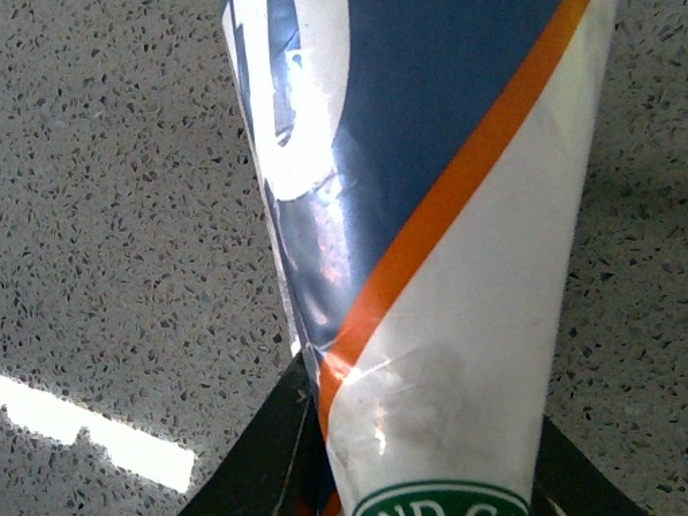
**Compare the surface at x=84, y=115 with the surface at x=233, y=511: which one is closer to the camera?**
the surface at x=233, y=511

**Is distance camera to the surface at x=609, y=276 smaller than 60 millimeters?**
no

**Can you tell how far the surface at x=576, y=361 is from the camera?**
136 millimeters

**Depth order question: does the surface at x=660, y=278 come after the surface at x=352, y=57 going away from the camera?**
yes

